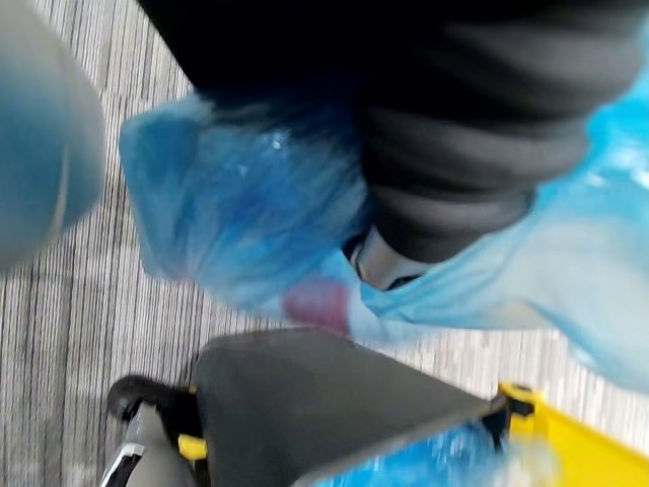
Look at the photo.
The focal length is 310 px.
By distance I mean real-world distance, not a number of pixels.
Operator: Measure point column 274, row 175 to point column 556, row 249, straight line. Reply in plain English.
Robot: approx 10.7 cm
Operator: Measure point column 441, row 347 to point column 568, row 54, straight line. Reply in plain English.
Robot: approx 88.1 cm
Operator: Measure point column 84, row 38 to point column 11, row 390, straight line. Reply in plain English.
Robot: approx 51.8 cm
Operator: Let me know the depth of point column 568, row 54. Reply in plain English.
Robot: Roughly 4.0 cm from the viewpoint.
Operator: How far off is point column 441, row 347 from whoever took this picture? Reply in plain English.
Robot: 83.3 cm.
Operator: Find the distance between point column 41, row 371 and the camera. Reply in plain English.
Robot: Point column 41, row 371 sits about 44.9 cm away.
